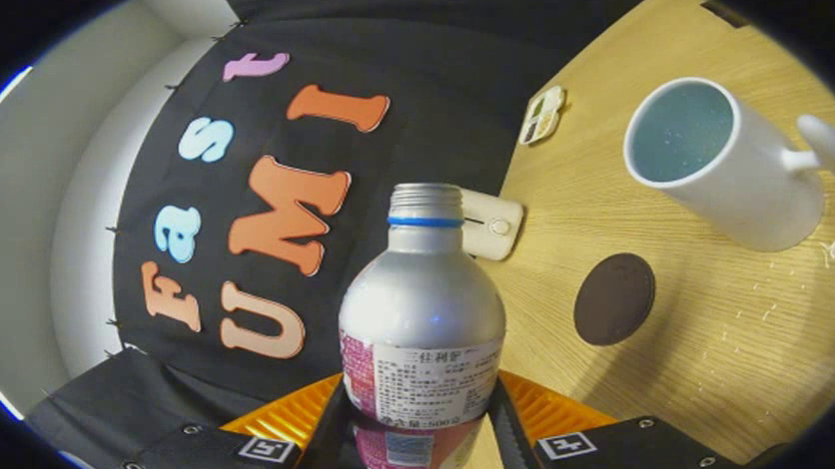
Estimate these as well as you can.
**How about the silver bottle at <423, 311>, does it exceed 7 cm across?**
Nope.

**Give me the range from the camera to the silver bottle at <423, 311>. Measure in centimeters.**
10.2 cm.

